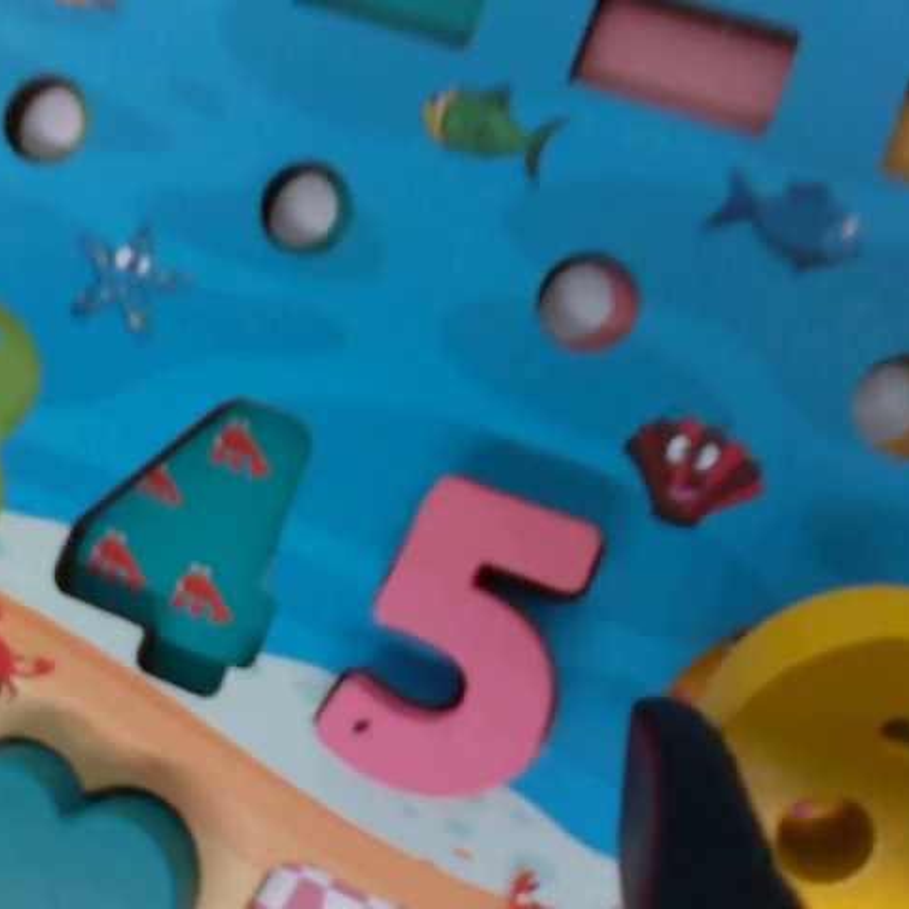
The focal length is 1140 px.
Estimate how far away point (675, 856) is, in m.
0.084
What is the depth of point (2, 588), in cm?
16.4
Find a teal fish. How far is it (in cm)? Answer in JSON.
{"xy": [466, 122], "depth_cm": 15.7}
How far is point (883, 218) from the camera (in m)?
0.148
